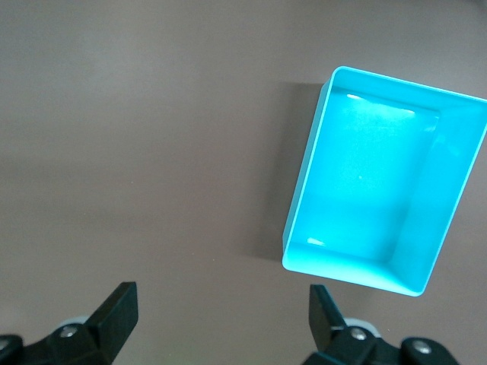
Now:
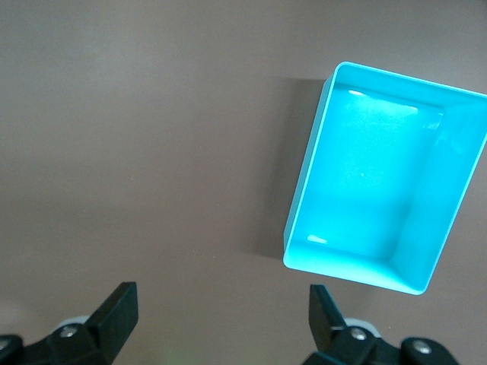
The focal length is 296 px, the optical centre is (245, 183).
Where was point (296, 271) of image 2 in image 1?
[295, 272]
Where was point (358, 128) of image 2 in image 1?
[356, 132]
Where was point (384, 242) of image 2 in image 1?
[382, 244]
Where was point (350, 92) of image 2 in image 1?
[348, 96]
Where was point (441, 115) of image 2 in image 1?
[437, 118]
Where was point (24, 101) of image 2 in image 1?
[26, 105]
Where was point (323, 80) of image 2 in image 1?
[320, 85]
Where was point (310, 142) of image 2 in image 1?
[309, 145]
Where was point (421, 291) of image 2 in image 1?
[419, 293]
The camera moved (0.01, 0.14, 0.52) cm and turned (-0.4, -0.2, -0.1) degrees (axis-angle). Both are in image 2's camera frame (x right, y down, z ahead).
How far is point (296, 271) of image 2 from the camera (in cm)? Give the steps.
Same point in image 1: (295, 272)
Lens distortion: small
Corrected for the turn = (295, 272) rotated by (0.4, 0.2, 0.1) degrees = (296, 270)
Shift in y = 270 − 271 = -1 px, too small to triangulate
Estimated depth ≈ 58.4 cm
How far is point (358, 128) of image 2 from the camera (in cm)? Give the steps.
Same point in image 1: (356, 132)
Lens distortion: small
Corrected for the turn = (356, 132) rotated by (0.4, 0.2, 0.1) degrees = (357, 130)
Shift in y = 130 − 128 = 2 px, too small to triangulate
Estimated depth ≈ 52.2 cm
